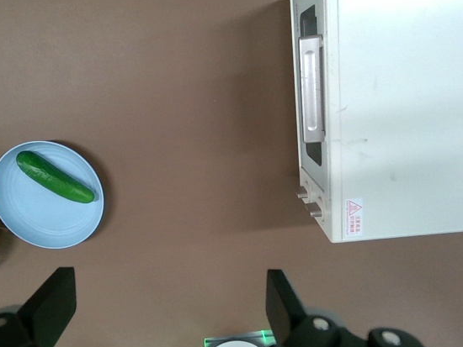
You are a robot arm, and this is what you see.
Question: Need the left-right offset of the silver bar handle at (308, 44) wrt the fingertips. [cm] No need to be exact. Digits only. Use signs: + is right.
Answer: 14

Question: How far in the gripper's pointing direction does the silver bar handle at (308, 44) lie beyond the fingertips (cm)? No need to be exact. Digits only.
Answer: 26

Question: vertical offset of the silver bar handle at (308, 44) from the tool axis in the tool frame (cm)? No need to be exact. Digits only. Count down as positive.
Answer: -16

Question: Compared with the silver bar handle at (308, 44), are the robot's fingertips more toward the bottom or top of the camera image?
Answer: bottom

